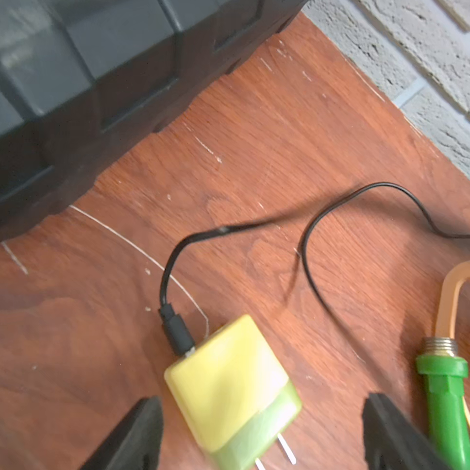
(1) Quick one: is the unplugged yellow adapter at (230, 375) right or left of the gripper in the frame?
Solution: left
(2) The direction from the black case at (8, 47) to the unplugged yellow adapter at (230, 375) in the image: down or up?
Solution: down
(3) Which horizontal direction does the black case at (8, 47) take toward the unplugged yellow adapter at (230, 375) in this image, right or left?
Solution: right
